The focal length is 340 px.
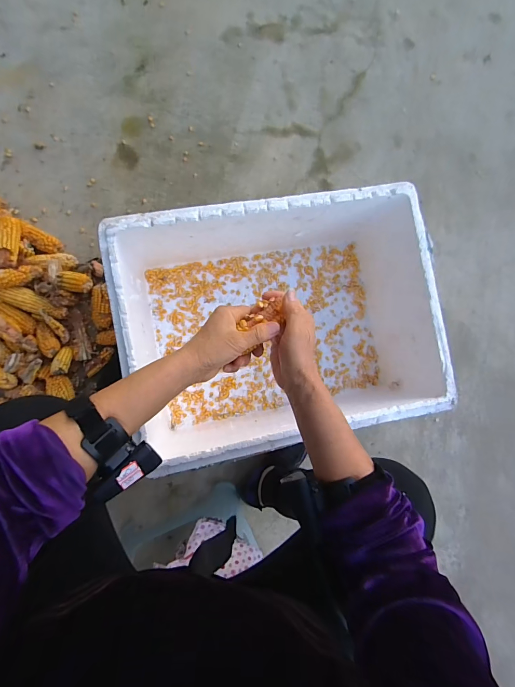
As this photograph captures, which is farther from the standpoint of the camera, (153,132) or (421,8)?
(421,8)

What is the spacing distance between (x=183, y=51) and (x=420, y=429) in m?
1.205

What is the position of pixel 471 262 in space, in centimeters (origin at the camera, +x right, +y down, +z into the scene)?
(63.1, -23.9, 99.0)

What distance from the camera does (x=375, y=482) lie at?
35.1 centimetres

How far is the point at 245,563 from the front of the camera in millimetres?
563

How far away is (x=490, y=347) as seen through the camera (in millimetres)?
982

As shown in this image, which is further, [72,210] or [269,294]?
[72,210]

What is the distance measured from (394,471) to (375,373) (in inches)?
18.10

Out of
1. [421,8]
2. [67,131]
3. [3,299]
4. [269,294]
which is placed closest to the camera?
[269,294]

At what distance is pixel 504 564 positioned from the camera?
0.928m

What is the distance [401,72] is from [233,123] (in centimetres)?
53.5

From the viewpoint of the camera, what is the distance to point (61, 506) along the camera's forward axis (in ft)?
0.938

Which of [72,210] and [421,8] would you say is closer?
[72,210]

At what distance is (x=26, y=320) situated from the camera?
77.5 centimetres

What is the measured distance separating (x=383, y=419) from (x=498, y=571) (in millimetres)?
714

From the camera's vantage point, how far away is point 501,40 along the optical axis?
1.067 meters

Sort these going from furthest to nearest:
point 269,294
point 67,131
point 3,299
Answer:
point 67,131
point 3,299
point 269,294

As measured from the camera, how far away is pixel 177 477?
84.0 cm

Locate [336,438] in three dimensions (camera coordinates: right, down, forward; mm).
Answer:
(87, 105, 369)

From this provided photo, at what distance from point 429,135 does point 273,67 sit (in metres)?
0.489

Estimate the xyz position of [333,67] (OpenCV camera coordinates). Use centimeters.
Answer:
(21.5, -78.4, 95.4)

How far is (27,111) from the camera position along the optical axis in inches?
33.16

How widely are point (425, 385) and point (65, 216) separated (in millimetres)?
924
